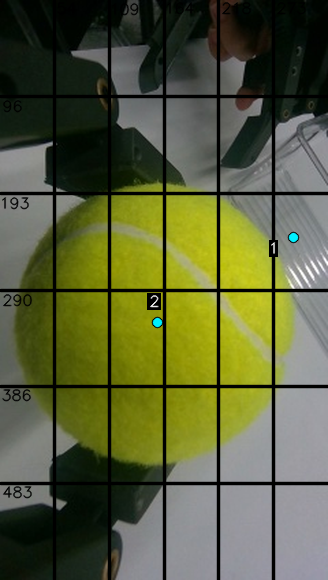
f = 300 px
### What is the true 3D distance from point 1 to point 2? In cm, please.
25.7 cm

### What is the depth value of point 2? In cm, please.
4.8 cm

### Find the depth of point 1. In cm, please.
27.0 cm

